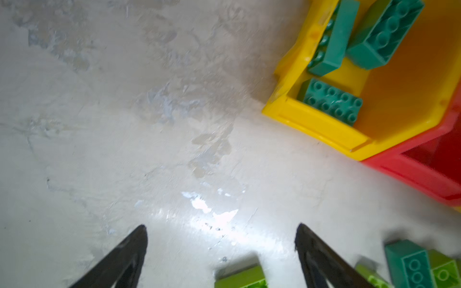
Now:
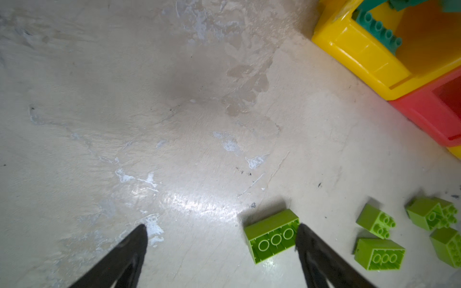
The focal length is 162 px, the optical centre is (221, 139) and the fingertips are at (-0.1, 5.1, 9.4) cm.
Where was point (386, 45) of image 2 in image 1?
[337, 112]
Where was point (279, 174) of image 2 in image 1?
[249, 230]
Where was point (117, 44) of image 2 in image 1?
[104, 129]
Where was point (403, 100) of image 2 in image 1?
[371, 161]
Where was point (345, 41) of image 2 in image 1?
[290, 113]
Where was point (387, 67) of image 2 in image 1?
[341, 133]
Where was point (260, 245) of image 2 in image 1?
out of view
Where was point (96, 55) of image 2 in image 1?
[90, 139]
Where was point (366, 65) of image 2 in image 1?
[319, 131]
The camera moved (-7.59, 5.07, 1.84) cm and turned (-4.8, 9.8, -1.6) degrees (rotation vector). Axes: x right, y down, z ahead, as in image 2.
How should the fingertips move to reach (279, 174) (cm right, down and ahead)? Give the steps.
In image 1: (249, 230)
Lens distortion: small
Without the rotation = (249, 230) rotated by (4.8, -9.8, 1.6) degrees = (218, 212)
Parallax in x = 218 − 279 = -61 px
Pixels from centre = 218 − 221 = -3 px
Depth = (focal length × move right − pixels from centre × move ahead) / parallax = (162 × (-7.59) − (-3) × 1.84) / (-61) = (-1229.58 − (-5.52)) / (-61) = -1224.06 / (-61) = 20.1 cm
Right of the camera ≈ 7.2 cm
Down from the camera ≈ 4.1 cm
Offset = (right, down, depth) − fingertips = (7.2, 4.1, 20.1) − (-0.1, 5.1, 9.4) = (7.3, -1.0, 10.7) cm
Would the fingertips close on that exact spot? no
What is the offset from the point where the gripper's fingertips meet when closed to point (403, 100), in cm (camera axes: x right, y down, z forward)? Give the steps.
In image 1: (371, 161)
Lens distortion: small
Without the rotation = (371, 161) rotated by (4.8, -9.8, 1.6) degrees = (325, 149)
Parallax in x = 325 − 403 = -78 px
Pixels from centre = 325 − 221 = 104 px
Depth = (focal length × move right − pixels from centre × move ahead) / parallax = (162 × (-7.59) − 104 × 1.84) / (-78) = (-1229.58 − 191.36) / (-78) = -1420.94 / (-78) = 18.2 cm
Right of the camera ≈ 20.6 cm
Down from the camera ≈ -4.0 cm
Offset = (right, down, depth) − fingertips = (20.6, -4.0, 18.2) − (-0.1, 5.1, 9.4) = (20.7, -9.1, 8.8) cm
Would the fingertips close on that exact spot? no
